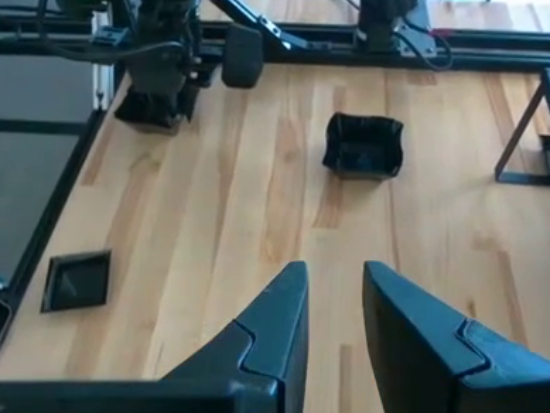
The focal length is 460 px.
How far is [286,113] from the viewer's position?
0.612 meters

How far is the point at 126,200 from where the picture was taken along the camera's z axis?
541 mm

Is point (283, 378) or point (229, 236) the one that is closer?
point (283, 378)

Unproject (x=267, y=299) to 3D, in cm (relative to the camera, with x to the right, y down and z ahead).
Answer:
(-0.1, 1.7, 8.3)

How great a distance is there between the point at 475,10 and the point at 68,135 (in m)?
1.547

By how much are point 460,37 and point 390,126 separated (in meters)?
0.243

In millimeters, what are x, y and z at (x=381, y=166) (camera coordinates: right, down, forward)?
(121, -46, 519)

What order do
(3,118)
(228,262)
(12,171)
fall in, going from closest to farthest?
(228,262) < (12,171) < (3,118)

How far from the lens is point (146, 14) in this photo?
1.496 feet

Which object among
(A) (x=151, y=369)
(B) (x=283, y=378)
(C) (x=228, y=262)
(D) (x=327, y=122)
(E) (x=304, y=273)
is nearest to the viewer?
(B) (x=283, y=378)

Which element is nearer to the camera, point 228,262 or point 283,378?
point 283,378

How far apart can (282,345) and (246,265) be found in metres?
0.418

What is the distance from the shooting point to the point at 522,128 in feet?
1.543

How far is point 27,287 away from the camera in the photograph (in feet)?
1.577

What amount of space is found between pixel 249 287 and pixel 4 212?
143.3 centimetres

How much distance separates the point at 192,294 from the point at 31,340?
0.154m

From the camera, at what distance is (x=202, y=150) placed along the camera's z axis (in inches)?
22.86

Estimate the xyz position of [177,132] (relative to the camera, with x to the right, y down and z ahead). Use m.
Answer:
(-0.124, -0.095, 0.602)

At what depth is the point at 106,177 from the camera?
1.842ft

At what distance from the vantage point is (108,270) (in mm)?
480

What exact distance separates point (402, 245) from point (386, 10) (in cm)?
31.5

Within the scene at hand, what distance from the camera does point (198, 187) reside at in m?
0.546

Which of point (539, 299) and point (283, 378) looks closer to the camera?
point (283, 378)
